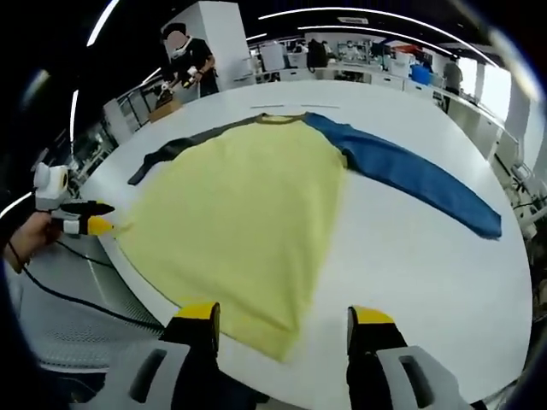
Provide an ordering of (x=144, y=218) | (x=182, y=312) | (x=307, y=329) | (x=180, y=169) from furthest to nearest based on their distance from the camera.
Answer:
1. (x=180, y=169)
2. (x=144, y=218)
3. (x=307, y=329)
4. (x=182, y=312)

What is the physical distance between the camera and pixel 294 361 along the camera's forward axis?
107 millimetres

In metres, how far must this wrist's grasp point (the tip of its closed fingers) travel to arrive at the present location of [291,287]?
0.014

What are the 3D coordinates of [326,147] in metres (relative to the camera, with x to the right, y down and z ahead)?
(0.067, -0.109, 0.247)

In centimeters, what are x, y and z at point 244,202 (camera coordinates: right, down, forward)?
(-4.2, -2.2, 21.0)

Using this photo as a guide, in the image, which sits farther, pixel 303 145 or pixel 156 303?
pixel 303 145

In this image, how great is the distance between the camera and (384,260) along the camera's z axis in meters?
0.141

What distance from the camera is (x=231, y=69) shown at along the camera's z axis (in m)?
2.026

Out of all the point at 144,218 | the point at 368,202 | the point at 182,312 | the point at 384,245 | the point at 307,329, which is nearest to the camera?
the point at 182,312

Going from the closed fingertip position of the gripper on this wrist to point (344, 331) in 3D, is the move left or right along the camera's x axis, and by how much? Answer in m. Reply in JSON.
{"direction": "right", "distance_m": 0.038}

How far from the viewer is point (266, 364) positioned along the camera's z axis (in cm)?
10.9

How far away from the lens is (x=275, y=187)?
0.702ft

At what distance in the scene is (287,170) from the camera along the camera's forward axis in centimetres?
23.0

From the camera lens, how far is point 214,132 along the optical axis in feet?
1.254

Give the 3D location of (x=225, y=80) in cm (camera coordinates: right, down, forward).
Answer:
(-84.9, -215.7, 207.1)

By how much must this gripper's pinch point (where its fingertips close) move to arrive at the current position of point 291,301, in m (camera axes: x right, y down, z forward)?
(-0.002, 0.009, 0.007)

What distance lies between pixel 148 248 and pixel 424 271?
0.324m

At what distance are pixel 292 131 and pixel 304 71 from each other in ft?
7.118

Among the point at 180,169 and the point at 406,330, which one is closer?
the point at 406,330

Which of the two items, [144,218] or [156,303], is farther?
[144,218]

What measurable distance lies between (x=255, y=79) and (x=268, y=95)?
2.322 metres

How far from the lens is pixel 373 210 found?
0.175 meters

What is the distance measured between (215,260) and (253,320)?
73 millimetres

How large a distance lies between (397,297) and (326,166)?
0.173 metres

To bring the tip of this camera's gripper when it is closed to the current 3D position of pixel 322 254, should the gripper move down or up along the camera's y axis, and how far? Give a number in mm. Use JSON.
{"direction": "up", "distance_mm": 26}

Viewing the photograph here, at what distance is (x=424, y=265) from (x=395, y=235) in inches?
1.73

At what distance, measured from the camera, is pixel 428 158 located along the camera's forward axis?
0.213 meters
